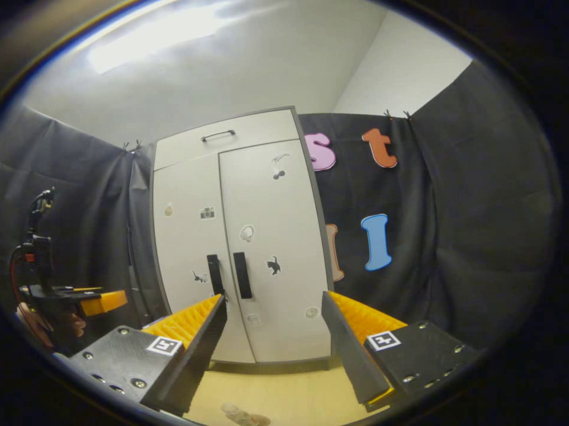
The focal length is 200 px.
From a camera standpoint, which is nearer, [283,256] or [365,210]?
[283,256]

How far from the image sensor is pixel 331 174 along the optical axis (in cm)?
91.3

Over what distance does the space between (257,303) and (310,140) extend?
2.915 ft

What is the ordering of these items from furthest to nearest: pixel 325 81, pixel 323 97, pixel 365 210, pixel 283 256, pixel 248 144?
pixel 323 97 > pixel 325 81 > pixel 365 210 > pixel 248 144 > pixel 283 256

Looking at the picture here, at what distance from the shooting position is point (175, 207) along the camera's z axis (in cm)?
49.7

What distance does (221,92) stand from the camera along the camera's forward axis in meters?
1.630

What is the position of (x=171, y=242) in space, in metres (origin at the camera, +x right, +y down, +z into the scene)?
(-0.330, 0.099, 0.480)

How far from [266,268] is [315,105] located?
2571 mm

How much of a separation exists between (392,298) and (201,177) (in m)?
1.132

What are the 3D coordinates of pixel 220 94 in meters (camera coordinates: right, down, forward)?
(-0.679, -1.526, 1.655)

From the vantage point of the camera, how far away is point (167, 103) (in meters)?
1.491

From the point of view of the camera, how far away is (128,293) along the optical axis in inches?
26.10

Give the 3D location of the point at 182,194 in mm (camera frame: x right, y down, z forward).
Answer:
(-300, -63, 504)

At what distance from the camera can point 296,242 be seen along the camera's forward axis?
0.495 metres

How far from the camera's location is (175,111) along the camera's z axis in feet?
5.464

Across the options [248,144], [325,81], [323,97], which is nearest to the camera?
[248,144]

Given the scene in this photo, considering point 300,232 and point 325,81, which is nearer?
point 300,232

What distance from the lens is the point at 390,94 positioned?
45.64 inches

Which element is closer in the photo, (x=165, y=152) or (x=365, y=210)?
(x=165, y=152)

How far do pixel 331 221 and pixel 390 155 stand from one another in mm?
589

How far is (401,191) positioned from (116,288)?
1.632 m

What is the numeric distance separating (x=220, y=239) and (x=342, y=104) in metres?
2.480

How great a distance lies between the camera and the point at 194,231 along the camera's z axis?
48.7 centimetres
